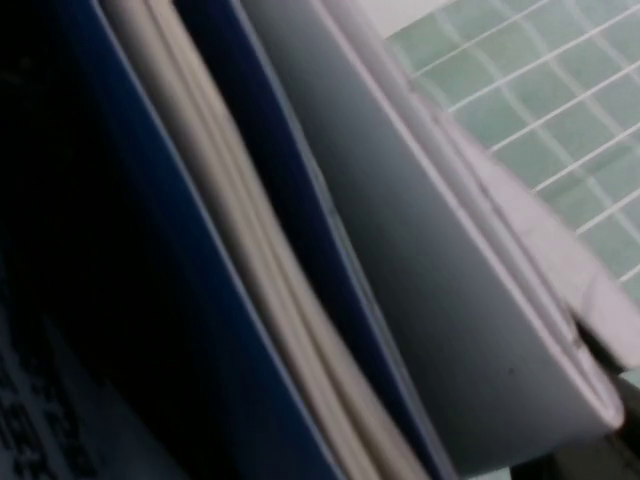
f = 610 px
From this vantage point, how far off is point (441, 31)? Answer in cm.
Roughly 51.1 cm from the viewpoint.

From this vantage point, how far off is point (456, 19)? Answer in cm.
Roughly 51.6 cm from the viewpoint.

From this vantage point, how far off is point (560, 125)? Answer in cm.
Roughly 47.8 cm from the viewpoint.

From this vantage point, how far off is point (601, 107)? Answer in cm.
Roughly 48.9 cm from the viewpoint.

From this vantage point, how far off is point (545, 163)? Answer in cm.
Roughly 46.0 cm from the viewpoint.

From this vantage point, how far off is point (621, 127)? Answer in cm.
Roughly 48.1 cm from the viewpoint.

